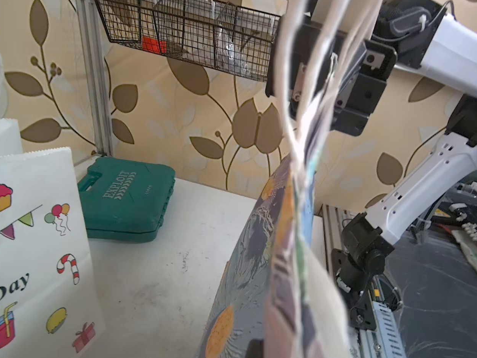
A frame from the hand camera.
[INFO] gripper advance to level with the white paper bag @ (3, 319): 4.0 in
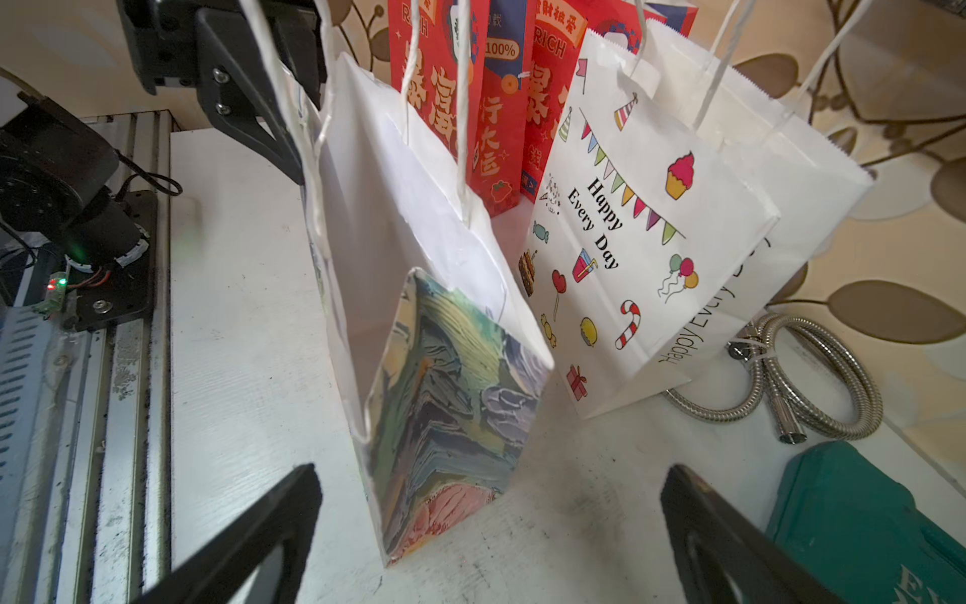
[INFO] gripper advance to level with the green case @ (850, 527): 4.3 in
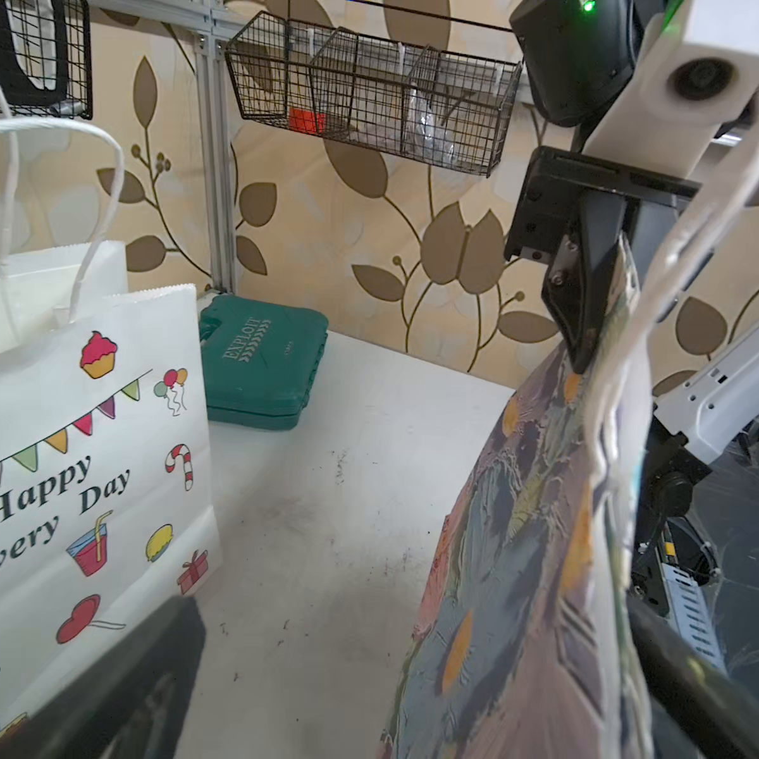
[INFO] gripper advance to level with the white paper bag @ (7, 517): 3.9 in
